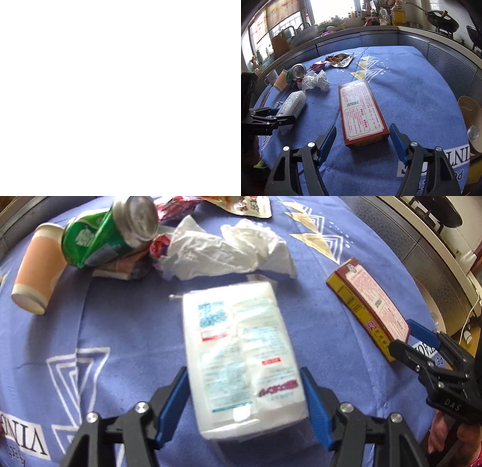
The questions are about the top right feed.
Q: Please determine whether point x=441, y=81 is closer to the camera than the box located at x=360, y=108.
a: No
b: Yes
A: a: No
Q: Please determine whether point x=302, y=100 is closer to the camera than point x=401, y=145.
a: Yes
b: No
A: b: No
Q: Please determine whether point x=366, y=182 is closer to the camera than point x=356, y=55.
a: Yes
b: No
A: a: Yes
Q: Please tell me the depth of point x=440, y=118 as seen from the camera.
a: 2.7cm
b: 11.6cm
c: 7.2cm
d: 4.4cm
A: b: 11.6cm
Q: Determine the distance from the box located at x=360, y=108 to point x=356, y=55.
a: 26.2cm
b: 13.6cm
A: a: 26.2cm
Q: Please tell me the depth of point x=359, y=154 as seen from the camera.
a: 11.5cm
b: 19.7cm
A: a: 11.5cm
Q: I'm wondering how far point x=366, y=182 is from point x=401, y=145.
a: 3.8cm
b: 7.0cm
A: b: 7.0cm
